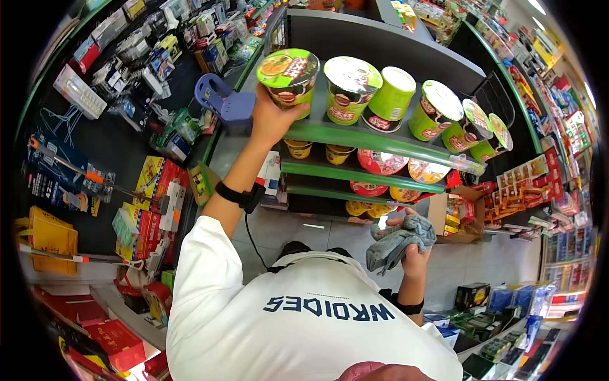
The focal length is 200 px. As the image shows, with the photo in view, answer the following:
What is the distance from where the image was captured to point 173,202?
1155 millimetres

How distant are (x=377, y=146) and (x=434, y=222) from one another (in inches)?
37.90

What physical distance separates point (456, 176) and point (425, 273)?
524mm

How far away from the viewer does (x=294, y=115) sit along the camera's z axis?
0.366 meters

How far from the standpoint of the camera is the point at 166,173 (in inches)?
43.91

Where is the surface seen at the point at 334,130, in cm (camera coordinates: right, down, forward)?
(6.6, -14.4, 47.8)

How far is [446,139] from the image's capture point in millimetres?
434

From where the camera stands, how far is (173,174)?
1.208 metres

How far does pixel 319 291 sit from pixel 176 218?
130.6cm

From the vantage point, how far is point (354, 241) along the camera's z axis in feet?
4.598

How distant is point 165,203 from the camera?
3.538 feet

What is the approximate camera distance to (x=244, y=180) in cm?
36.2

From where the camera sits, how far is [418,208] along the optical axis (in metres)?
1.495

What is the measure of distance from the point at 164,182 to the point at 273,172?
2.733 ft

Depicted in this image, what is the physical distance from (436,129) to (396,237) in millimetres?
281

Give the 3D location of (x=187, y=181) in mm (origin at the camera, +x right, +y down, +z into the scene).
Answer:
(-971, -52, 1347)

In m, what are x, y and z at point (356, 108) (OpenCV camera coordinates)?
(0.102, -0.167, 0.381)

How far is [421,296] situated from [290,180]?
0.758m
